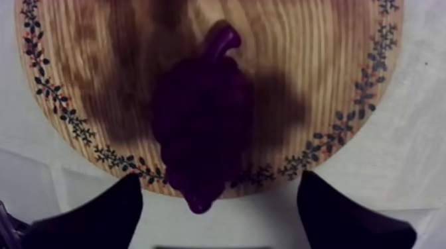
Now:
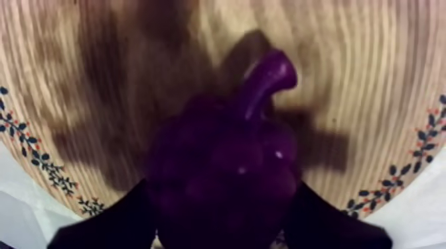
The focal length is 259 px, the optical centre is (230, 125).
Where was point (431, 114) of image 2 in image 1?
[363, 68]
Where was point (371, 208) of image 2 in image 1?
[328, 151]
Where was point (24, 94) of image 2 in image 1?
[63, 63]
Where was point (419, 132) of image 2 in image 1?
[356, 84]
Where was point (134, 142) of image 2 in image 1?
[142, 95]
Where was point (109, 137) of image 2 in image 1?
[124, 93]
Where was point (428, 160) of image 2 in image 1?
[371, 108]
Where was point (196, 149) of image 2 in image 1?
[182, 78]
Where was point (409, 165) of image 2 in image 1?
[354, 112]
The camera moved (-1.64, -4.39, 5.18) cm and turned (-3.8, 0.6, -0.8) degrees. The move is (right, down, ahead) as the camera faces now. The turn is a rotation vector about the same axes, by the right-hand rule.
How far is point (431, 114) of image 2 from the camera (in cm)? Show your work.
Match in image 1: (363, 68)
Lens distortion: too large to triangulate
Depth: about 11.1 cm
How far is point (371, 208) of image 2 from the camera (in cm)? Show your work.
Match in image 1: (328, 151)
Lens distortion: too large to triangulate
Depth: about 14.2 cm
